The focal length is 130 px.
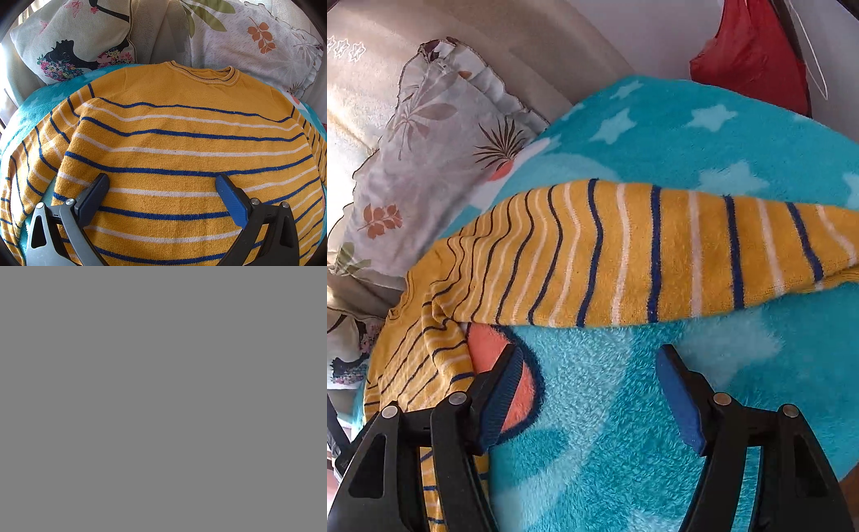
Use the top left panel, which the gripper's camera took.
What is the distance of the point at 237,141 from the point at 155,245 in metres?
0.133

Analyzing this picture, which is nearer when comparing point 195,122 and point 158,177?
point 158,177

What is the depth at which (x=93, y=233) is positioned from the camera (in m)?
0.071

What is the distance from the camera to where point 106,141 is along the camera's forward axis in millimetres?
115

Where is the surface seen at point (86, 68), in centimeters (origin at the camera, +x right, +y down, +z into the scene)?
(-18.0, -16.4, 22.5)

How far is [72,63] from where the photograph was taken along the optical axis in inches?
7.57

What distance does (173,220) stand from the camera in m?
0.084

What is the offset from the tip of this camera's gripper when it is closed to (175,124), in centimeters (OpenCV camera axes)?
(1.4, -4.9, 0.5)

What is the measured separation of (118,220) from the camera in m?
0.082

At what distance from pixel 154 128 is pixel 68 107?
0.145 metres

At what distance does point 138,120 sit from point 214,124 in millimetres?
88

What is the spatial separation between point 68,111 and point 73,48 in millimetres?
147

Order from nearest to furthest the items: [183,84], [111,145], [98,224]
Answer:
[98,224] < [111,145] < [183,84]

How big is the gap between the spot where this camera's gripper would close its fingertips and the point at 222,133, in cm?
7.9

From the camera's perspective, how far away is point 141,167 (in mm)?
108

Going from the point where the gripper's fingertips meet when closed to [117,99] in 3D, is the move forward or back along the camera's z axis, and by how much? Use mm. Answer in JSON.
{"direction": "forward", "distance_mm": 26}

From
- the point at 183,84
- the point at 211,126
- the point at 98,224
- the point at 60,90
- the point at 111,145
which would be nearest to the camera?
the point at 98,224

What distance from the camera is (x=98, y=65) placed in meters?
0.231

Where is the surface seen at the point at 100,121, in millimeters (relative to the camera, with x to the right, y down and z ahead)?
(-64, -16, 118)

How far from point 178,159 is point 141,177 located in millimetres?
36

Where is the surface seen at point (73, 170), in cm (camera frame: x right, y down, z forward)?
(-7.5, 2.8, 8.4)

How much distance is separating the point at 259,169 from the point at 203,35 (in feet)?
0.870

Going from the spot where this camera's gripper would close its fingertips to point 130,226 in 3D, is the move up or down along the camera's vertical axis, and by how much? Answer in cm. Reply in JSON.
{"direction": "down", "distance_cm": 3.7}

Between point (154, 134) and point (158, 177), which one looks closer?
point (158, 177)

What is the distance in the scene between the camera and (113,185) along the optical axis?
0.100 m

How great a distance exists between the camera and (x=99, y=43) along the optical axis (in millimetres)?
176

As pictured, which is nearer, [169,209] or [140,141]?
[169,209]
